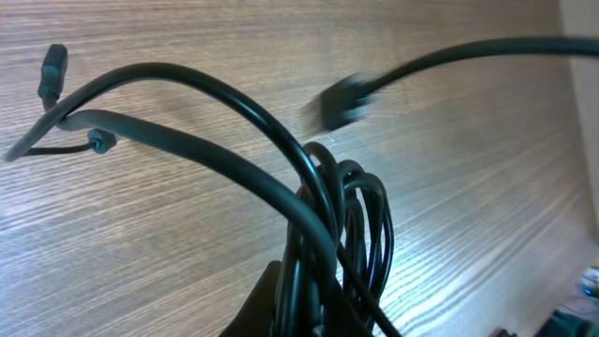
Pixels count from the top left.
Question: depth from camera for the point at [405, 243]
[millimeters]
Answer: Around 348 millimeters.

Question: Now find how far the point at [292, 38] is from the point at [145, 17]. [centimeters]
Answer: Around 12.5 centimeters.

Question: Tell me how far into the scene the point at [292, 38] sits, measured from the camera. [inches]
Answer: Around 11.3 inches.

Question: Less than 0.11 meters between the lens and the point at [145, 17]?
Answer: No.

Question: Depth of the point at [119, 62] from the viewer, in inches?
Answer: Around 8.5 inches.

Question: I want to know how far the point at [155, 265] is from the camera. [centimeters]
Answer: Around 22.3 centimeters.

